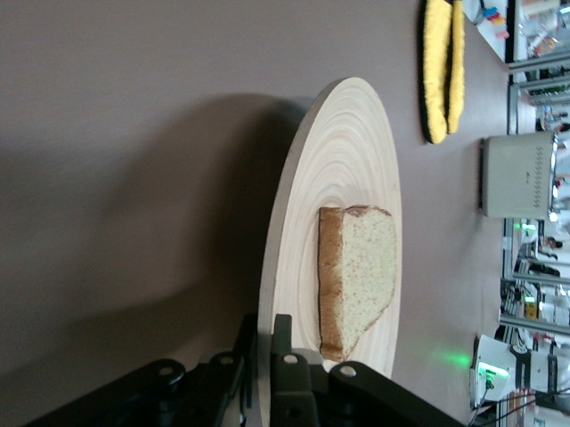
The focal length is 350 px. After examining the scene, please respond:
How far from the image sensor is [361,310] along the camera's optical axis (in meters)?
0.275

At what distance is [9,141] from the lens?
13.4cm

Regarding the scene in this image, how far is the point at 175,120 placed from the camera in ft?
0.634

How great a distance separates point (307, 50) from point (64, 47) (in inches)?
7.78

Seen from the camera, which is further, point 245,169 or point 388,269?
point 388,269

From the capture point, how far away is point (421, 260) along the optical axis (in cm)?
58.3

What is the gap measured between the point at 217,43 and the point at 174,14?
32 millimetres

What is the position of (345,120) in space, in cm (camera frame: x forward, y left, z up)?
(24.6, -4.1, 6.9)

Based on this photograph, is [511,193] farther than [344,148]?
Yes

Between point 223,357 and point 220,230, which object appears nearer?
point 223,357

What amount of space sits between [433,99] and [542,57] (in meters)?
1.214

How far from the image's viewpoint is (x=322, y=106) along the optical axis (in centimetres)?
20.0

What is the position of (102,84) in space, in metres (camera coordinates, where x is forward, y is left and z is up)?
(0.161, 0.087, 0.063)

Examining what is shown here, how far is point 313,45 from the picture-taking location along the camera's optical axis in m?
0.301

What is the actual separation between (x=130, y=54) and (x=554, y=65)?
5.586ft

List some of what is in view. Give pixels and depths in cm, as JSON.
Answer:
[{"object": "bread", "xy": [365, 267], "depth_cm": 28.1}, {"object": "plate", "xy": [343, 152], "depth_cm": 25.9}]

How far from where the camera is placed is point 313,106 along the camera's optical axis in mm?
201

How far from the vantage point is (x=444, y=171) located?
693mm
